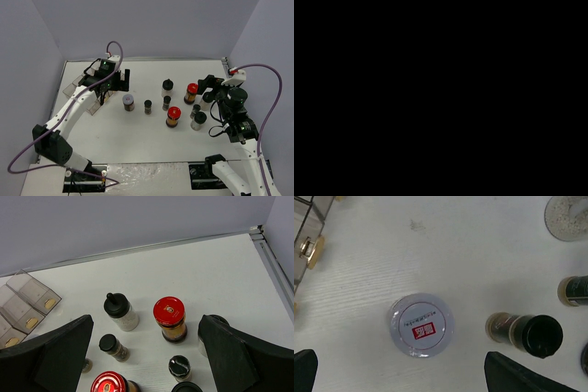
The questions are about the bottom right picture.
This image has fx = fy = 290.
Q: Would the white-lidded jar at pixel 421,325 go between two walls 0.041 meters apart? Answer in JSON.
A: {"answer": false}
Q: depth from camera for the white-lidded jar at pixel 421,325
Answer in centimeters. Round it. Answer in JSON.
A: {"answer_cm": 26}
